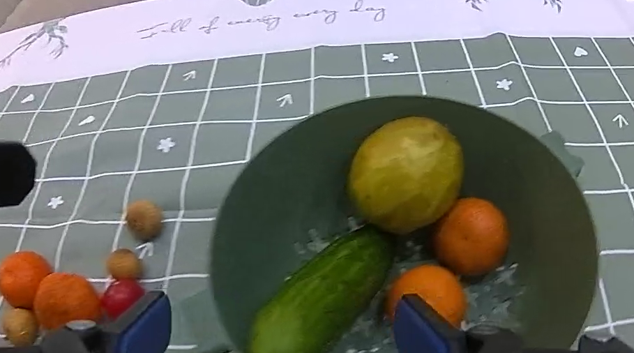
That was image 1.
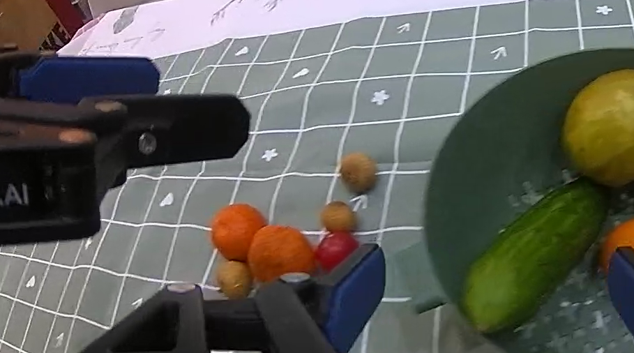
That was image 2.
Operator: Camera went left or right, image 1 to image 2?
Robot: Left
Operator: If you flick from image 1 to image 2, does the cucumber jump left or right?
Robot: Right
